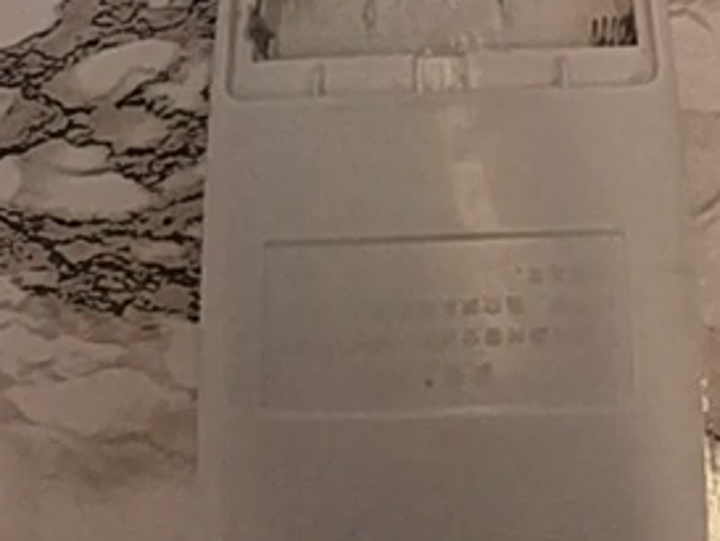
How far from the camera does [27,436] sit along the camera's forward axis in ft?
0.469

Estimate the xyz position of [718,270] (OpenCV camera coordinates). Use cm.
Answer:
(5.1, 0.0, 12.1)

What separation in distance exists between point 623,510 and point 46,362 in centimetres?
10.0

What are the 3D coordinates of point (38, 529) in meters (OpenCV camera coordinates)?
(-0.054, 0.043, 0.139)

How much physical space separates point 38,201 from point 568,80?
3.88 inches

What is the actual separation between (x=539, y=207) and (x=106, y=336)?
8.1 centimetres

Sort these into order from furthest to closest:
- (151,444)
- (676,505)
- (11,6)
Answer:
(11,6) > (151,444) > (676,505)

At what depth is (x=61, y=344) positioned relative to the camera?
5.68 inches

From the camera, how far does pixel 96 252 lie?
0.146 metres

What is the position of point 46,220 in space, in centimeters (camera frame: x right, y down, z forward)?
(-5.5, -0.8, 15.0)

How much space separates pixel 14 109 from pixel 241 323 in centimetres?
8.9

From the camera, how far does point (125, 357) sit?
0.141 meters

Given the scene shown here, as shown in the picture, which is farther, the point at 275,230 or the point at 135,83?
the point at 135,83

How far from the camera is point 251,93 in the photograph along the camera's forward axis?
99 mm

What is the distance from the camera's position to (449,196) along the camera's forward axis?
92 mm

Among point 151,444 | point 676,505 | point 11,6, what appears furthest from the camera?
point 11,6

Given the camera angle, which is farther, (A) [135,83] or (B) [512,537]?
(A) [135,83]

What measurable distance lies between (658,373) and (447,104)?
0.036 m

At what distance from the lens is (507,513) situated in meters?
0.085

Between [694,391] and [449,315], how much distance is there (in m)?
0.026

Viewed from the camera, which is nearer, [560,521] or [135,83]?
[560,521]

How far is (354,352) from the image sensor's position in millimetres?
90

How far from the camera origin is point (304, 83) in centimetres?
9.8
